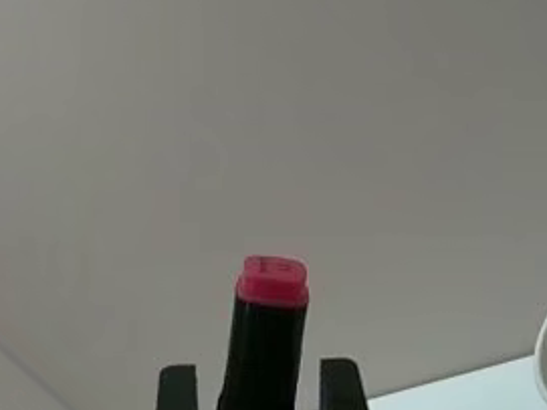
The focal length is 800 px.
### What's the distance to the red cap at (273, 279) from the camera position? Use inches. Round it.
6 inches

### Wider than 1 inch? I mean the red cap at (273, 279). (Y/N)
N

